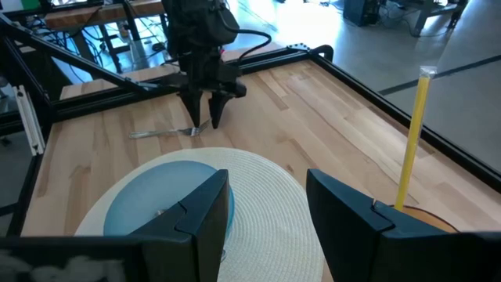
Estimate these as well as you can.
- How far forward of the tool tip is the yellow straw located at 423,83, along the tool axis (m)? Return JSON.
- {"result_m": 0.090}
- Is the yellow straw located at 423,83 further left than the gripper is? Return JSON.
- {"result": false}
